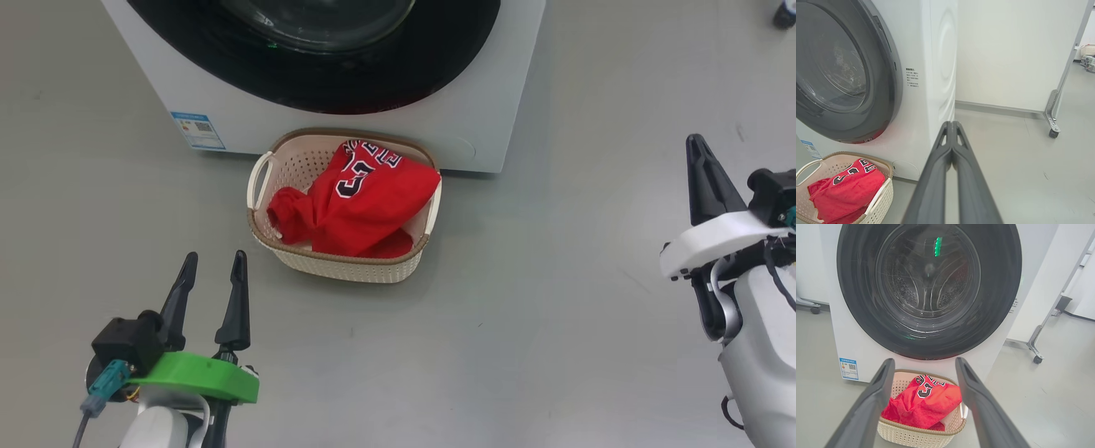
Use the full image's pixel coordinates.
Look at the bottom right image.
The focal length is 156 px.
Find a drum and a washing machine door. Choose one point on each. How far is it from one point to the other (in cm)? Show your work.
Drum: at (909, 291), depth ≈ 50.7 cm
Washing machine door: at (858, 287), depth ≈ 44.1 cm
Offset across the image ≈ 13.9 cm
Depth offset = 50.7 − 44.1 = 6.6 cm
Straight-line distance = √(offset across the image² + depth offset²) = √(13.9² + 6.6²) = 15.4 cm
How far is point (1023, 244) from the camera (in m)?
0.38
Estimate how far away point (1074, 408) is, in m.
0.74
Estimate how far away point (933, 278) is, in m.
0.48
